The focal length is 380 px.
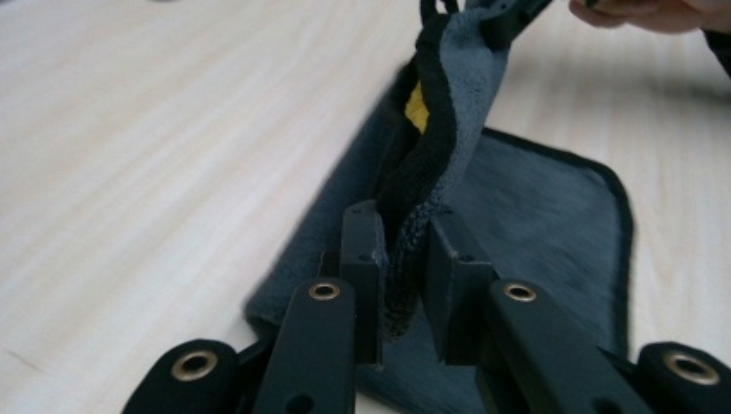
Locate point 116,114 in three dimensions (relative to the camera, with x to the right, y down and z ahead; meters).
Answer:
(-0.167, -0.062, 0.248)

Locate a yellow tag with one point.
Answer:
(418, 107)

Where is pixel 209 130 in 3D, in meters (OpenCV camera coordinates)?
(-0.103, -0.051, 0.246)

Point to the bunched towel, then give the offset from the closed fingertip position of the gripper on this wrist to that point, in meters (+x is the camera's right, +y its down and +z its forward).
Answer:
(449, 121), offset (0.017, -0.035, 0.005)

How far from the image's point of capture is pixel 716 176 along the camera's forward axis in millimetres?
259

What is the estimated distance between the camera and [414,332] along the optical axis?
6.79 inches

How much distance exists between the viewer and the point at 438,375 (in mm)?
160

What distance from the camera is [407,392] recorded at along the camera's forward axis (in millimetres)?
156

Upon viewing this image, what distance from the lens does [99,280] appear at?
17.9cm

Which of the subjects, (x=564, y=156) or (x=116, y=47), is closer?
(x=564, y=156)

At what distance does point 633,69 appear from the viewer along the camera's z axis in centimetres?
33.4

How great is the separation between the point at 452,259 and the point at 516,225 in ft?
0.519

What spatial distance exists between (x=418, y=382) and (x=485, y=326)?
97mm

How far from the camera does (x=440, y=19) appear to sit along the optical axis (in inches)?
7.36

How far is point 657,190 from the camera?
246 millimetres

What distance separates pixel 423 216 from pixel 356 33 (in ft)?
0.933

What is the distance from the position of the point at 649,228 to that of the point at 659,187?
0.042 m

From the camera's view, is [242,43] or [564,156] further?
[242,43]

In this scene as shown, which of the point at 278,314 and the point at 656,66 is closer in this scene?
the point at 278,314
